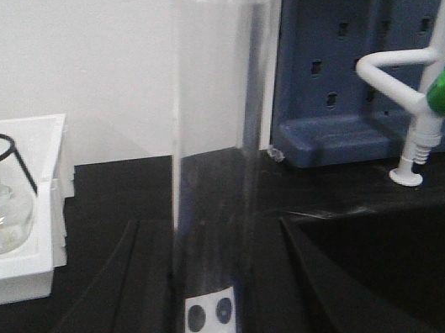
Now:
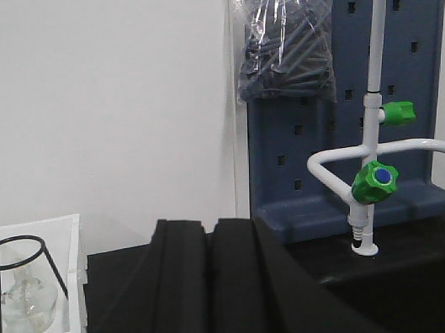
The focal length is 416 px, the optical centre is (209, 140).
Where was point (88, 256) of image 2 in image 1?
[77, 167]
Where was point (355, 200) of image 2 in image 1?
[430, 110]
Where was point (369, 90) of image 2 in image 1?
out of view
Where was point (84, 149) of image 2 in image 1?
[72, 35]
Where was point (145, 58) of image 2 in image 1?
out of view
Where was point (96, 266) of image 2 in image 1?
[85, 178]
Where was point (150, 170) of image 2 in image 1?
[154, 68]
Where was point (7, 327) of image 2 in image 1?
out of view
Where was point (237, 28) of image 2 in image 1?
out of view
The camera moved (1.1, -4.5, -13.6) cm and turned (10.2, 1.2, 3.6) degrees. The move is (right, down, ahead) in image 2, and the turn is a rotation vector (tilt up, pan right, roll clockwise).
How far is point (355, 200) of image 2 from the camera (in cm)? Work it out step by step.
In image 1: (430, 110)
Lens distortion: small
Without the rotation = (430, 110) rotated by (-10.2, -1.2, -3.6) degrees = (419, 171)
Shift in x = 419 - 355 = 64 px
Pixels from centre = 419 - 209 = 210 px
Depth = (focal length · move right - pixels from centre · move ahead) / shift = (416 · 1.1 - 210 · (-13.6)) / 64 = (457.6 - (-2856)) / 64 = 3313.6 / 64 = 51.8 cm
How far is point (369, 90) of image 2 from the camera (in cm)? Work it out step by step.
In image 1: out of view, so can't triangulate
Depth ≈ 65.5 cm
